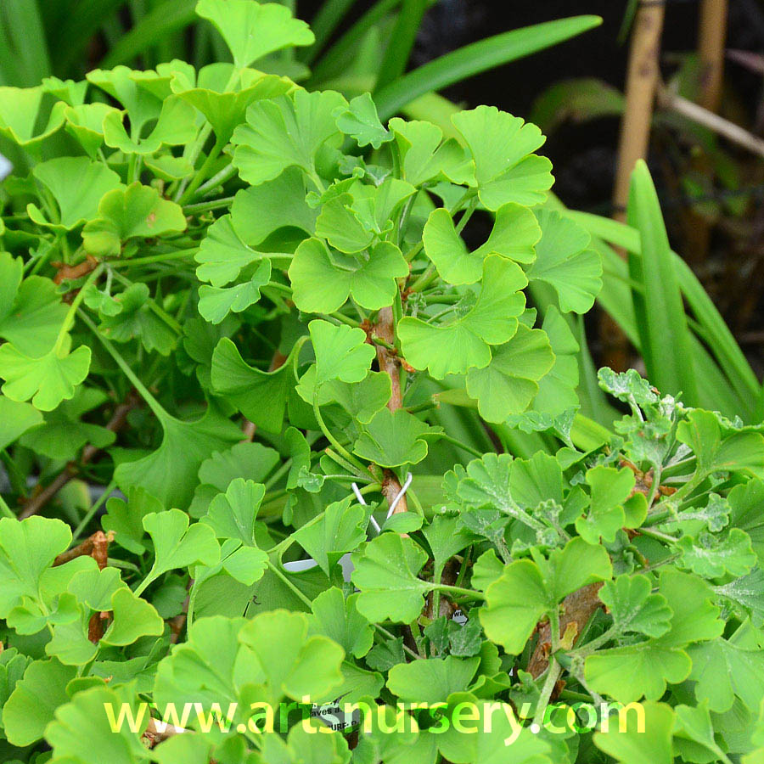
How far does the light green leaf at <538, 591> extend at its longest?
Answer: Roughly 0.054 m
What's the 3D distance the light green leaf at <538, 591> to the brown stem at <396, 396>?
Answer: Roughly 0.161 m
